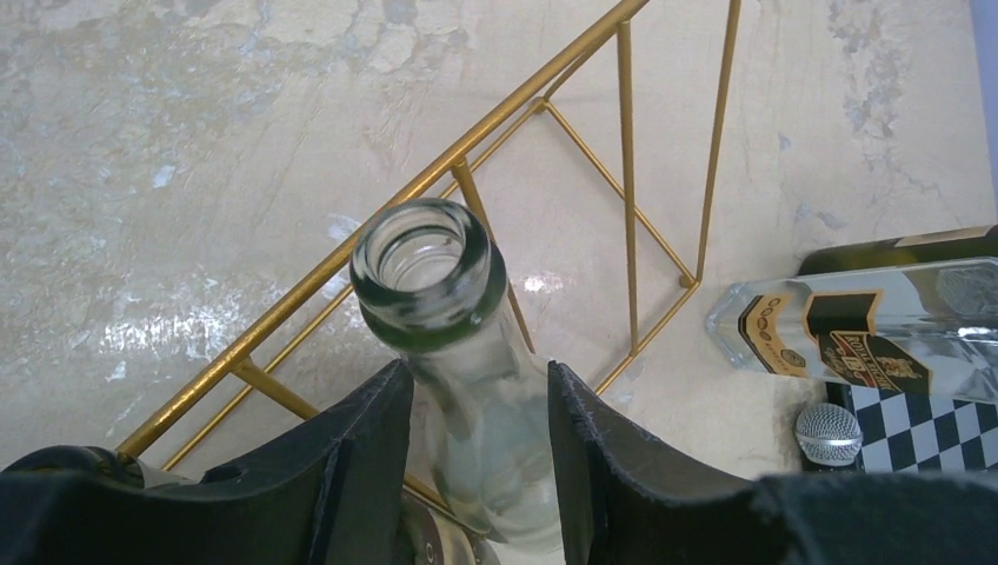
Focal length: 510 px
Looking down the gripper's axis, the fingertips are behind the bottle at pixel (889, 328) by 9.6 centimetres.
The left-right offset of the bottle at pixel (889, 328) with respect to the end effector is 23.3 centimetres right.
